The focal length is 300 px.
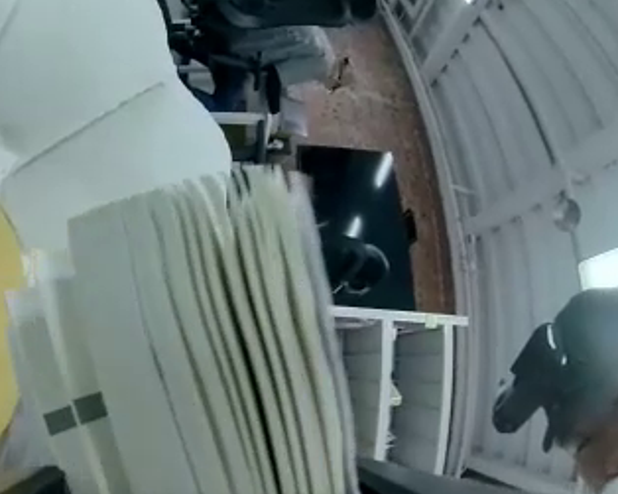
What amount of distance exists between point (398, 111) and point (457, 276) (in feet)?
5.735

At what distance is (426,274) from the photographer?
2584mm

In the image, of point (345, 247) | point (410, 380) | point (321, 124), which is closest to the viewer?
point (345, 247)

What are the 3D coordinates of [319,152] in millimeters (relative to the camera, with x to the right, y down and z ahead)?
(91, -655, 2171)

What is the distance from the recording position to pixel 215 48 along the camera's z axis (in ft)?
4.756

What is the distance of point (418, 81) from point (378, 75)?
0.456 meters

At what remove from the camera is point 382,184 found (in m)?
2.184

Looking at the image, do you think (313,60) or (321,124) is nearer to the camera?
(313,60)

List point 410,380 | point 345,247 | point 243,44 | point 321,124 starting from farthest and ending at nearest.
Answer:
point 321,124 > point 410,380 > point 243,44 > point 345,247

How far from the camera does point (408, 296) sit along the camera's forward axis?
1.889 meters

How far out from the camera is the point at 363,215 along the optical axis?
204.2cm

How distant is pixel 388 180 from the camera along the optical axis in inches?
87.05

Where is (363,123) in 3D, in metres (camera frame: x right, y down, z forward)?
(0.549, -1.180, 2.993)

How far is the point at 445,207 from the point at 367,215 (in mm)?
1219

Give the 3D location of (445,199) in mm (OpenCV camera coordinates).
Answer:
(1261, -451, 2895)

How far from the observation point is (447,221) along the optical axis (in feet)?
9.306

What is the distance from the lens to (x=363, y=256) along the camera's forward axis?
3.593 feet

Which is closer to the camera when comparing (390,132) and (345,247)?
(345,247)

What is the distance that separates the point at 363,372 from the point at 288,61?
178.9 centimetres

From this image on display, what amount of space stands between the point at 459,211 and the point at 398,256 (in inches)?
51.12

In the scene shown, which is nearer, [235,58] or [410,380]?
[235,58]

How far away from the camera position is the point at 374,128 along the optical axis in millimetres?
3011

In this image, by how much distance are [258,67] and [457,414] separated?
2769 millimetres
